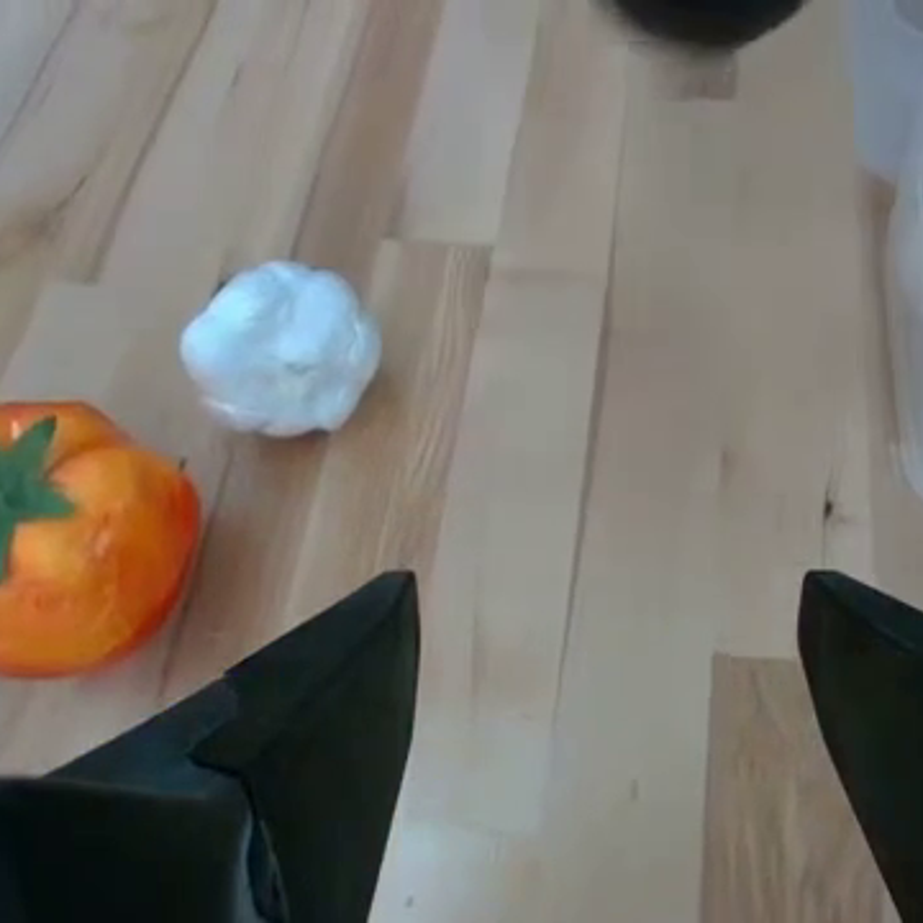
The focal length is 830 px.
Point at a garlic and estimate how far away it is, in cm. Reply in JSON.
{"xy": [283, 344], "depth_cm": 25.0}
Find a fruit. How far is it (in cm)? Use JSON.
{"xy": [44, 511], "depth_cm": 21.3}
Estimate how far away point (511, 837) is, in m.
0.23
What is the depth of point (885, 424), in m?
0.27
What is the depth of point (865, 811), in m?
0.09
